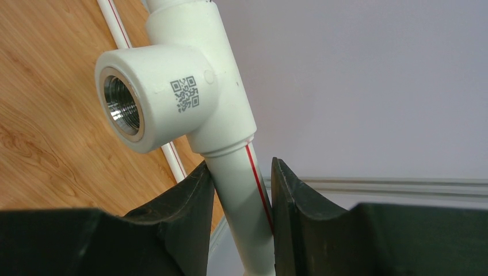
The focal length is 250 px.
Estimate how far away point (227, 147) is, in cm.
11.2
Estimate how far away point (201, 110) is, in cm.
9.7
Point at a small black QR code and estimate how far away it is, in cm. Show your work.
Position in the image: (185, 89)
Edges: (181, 78), (190, 107)
Apparent size = sqrt((190 - 181)**2 + (107 - 78)**2) = 30 px
Real size ~ 1.1 cm
Depth = focal length * real size / apparent size = 250 * 1.1 / 30 = 9.2 cm
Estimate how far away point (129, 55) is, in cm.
8.0
